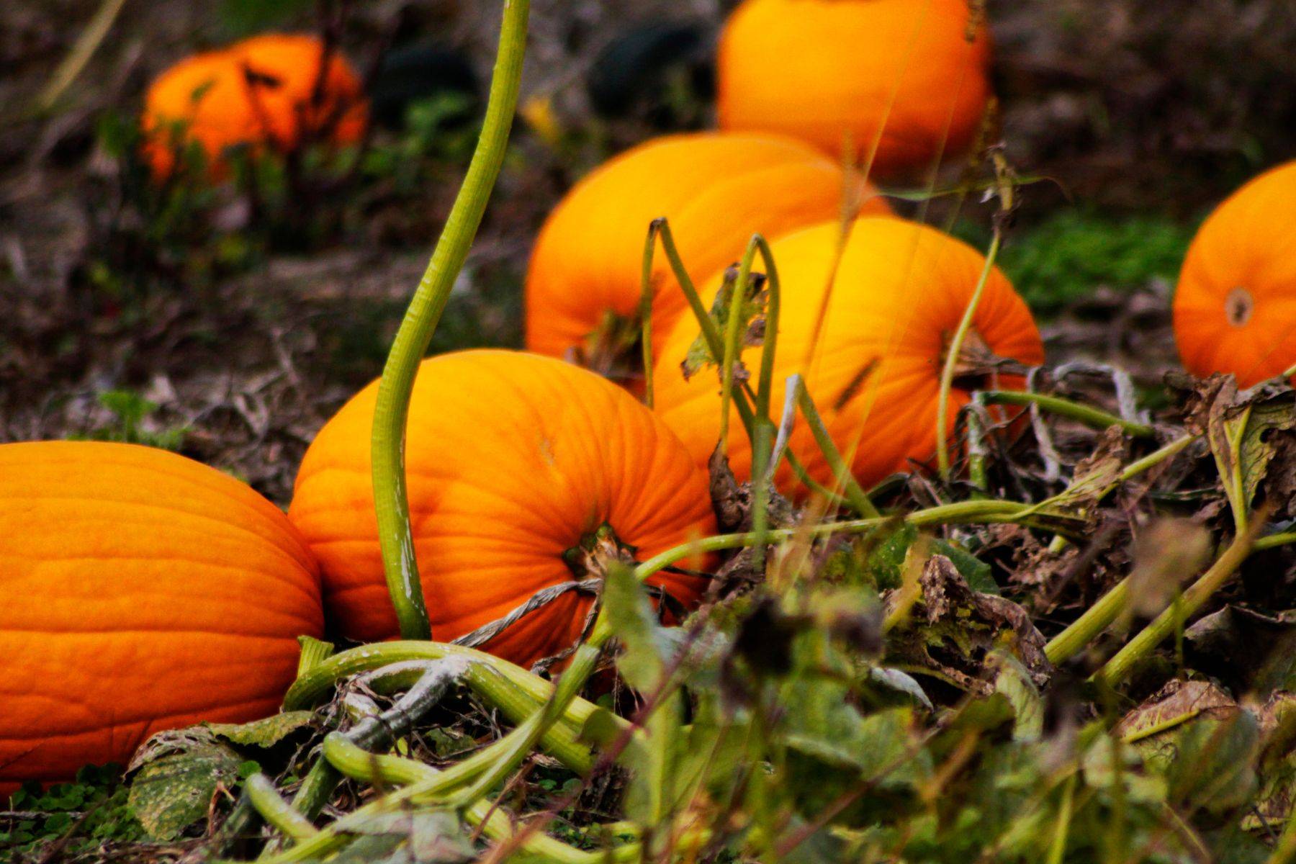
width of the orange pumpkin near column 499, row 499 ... 0.30 metres.
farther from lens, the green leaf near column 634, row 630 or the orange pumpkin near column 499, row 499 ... The orange pumpkin.
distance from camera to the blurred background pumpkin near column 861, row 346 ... 1.68 metres.
